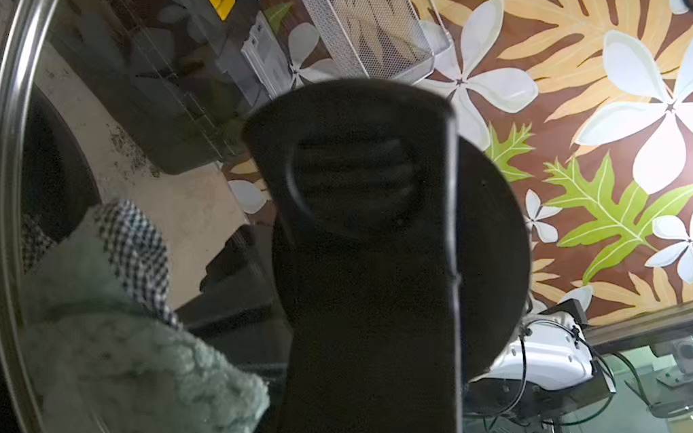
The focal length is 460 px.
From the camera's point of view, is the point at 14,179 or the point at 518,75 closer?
the point at 14,179

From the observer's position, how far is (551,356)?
434 millimetres

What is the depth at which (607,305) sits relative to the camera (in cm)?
81.8

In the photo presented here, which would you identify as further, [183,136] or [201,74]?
[183,136]

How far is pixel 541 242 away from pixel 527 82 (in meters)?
0.265

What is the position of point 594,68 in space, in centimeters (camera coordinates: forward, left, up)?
(65.2, -37.1, 20.8)

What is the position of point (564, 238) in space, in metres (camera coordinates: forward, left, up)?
(0.776, -0.376, -0.033)

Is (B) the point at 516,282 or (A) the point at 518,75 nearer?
(B) the point at 516,282

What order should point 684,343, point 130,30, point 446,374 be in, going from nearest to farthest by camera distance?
point 446,374 < point 130,30 < point 684,343

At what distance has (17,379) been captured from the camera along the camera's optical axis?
167 mm

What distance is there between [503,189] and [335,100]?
44 millimetres

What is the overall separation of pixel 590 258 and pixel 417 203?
32.23 inches

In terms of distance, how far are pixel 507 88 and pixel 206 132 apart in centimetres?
44.7

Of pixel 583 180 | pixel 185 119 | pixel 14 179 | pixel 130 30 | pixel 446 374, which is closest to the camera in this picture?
pixel 446 374

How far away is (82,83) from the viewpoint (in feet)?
1.804

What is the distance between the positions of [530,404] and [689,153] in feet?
1.555

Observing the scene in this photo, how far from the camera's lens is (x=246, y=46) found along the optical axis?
0.557 meters

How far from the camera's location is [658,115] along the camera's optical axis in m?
0.667

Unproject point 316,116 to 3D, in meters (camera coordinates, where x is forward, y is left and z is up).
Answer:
(0.076, 0.005, 0.016)

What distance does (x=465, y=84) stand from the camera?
69.1 centimetres

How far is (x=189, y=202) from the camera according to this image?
2.196 ft

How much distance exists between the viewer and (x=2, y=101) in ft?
0.536

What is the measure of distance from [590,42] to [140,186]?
0.652m
